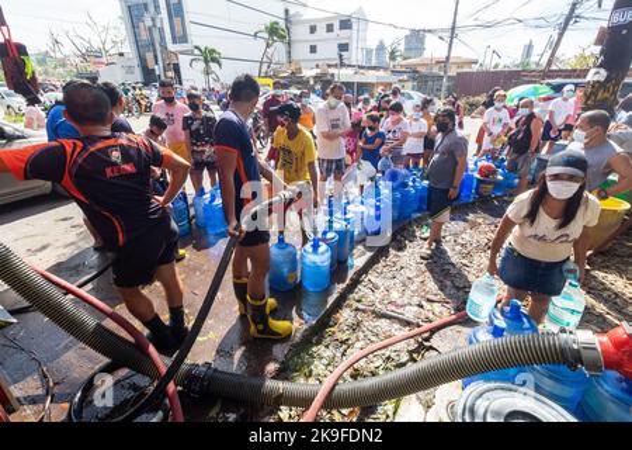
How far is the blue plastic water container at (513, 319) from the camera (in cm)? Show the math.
Endpoints: (490, 324), (536, 324)
Actual size ≈ 29.7 cm
Size in pixels = 536 - 490 = 46 px
Focal length ≈ 310 px
Depth = focal length * actual size / size in pixels = 310 * 29.7 / 46 = 200.2 cm
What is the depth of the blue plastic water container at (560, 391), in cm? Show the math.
Endpoints: (533, 382), (589, 382)
Actual size ≈ 31.7 cm
Size in pixels = 589 - 533 = 56 px
Depth = focal length * actual size / size in pixels = 310 * 31.7 / 56 = 175.5 cm
